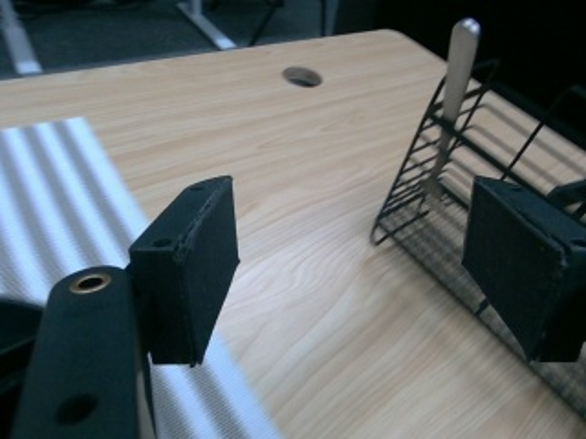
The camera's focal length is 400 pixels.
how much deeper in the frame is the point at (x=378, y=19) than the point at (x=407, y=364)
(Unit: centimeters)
122.6 centimeters
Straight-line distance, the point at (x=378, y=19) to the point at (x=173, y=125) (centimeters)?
135.4 centimeters
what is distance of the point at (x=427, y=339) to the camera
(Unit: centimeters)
26.9 centimeters
